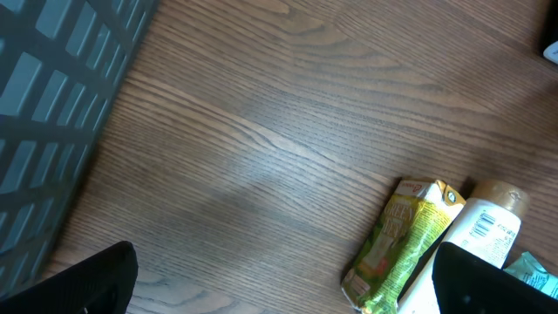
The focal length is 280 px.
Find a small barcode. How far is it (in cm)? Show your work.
Location: (485, 222)
Opposite edges: (476, 237), (489, 215)
Size in pixels = √((489 - 476)² + (237 - 215)²) = 26 px
True size ≈ 2.4 cm
Distance from the camera = focal length × true size / size in pixels = 280 × 2.4 / 26 = 25.8 cm
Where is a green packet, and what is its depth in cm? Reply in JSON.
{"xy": [425, 205], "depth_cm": 24.3}
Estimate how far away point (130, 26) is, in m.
0.19
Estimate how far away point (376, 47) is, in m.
0.30
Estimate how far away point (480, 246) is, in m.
0.27
